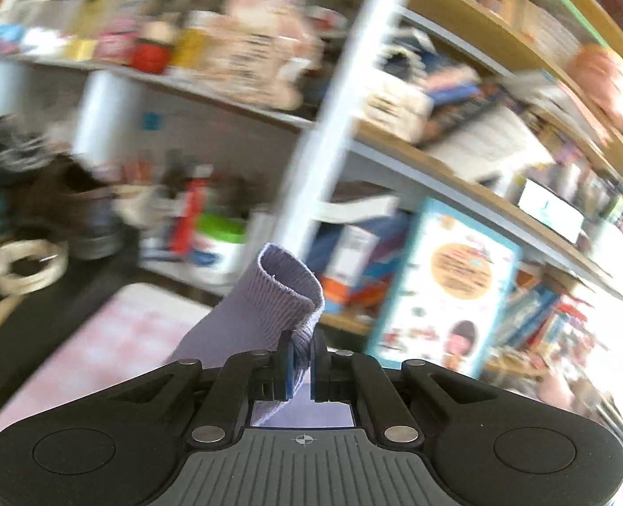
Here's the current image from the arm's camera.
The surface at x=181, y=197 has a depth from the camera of 0.58 m.
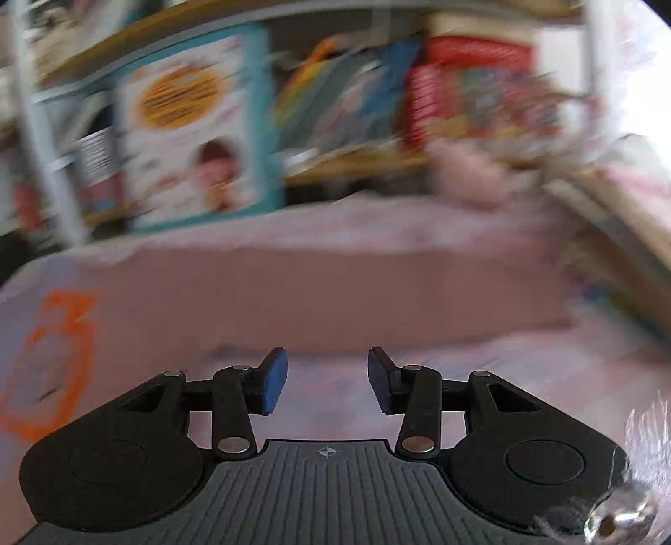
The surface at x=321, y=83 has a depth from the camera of 0.40 m.
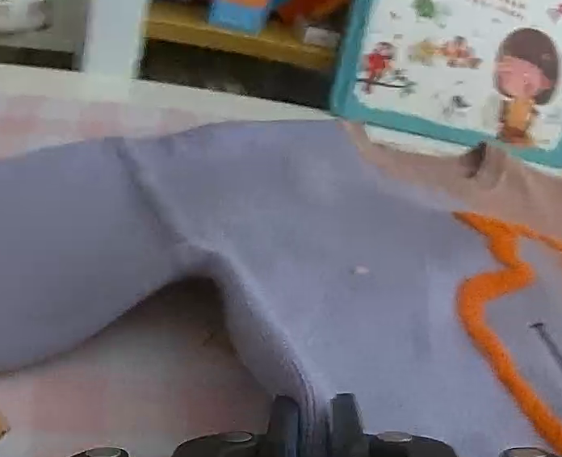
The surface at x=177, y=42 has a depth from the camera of 0.49 m.
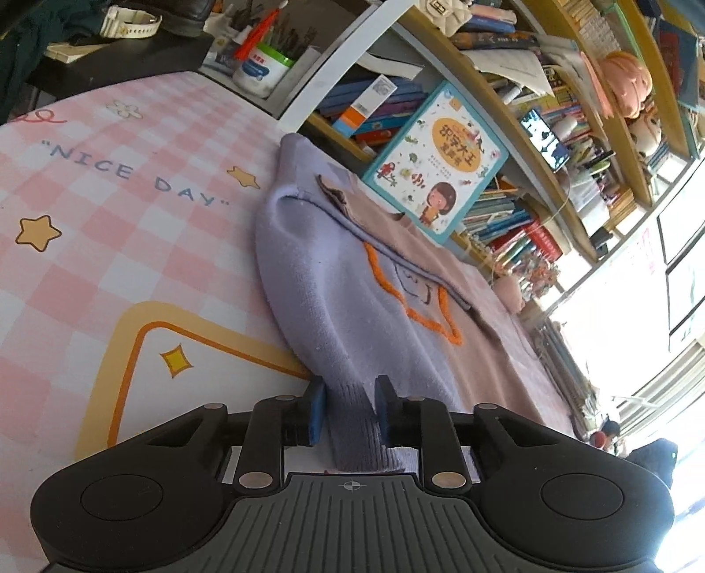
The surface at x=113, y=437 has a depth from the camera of 0.08 m.
